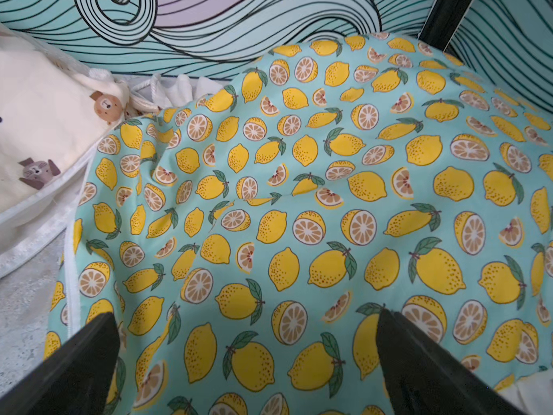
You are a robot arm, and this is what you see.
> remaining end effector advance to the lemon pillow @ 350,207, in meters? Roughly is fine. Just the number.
0.08
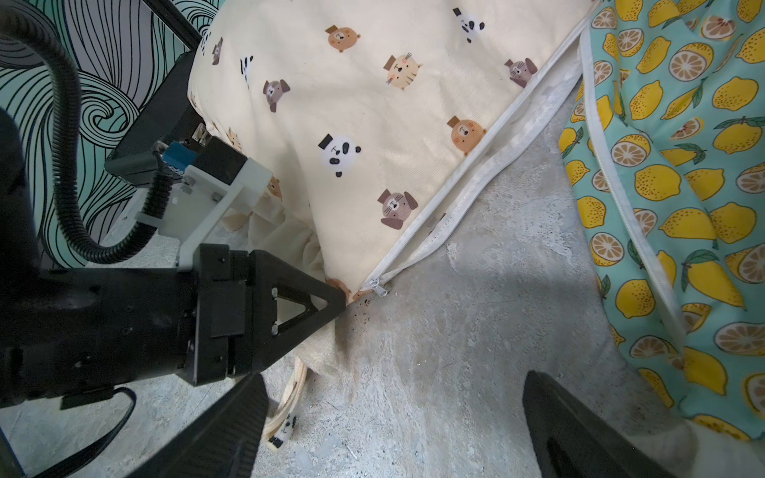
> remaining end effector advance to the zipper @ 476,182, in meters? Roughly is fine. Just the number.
0.17
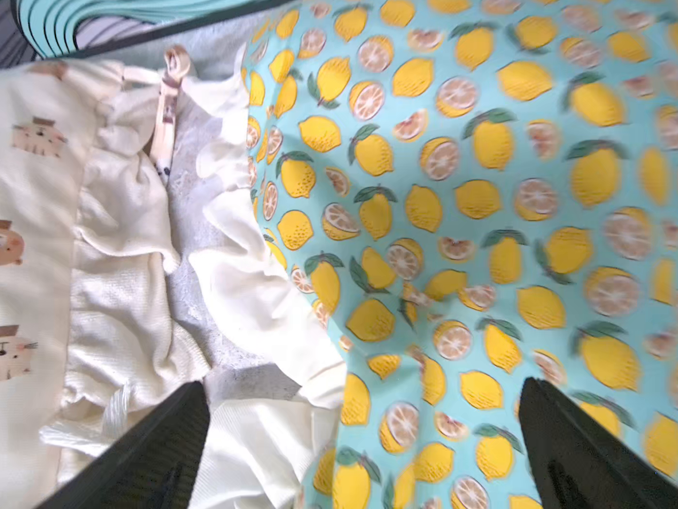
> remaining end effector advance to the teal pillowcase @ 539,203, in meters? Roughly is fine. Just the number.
0.08
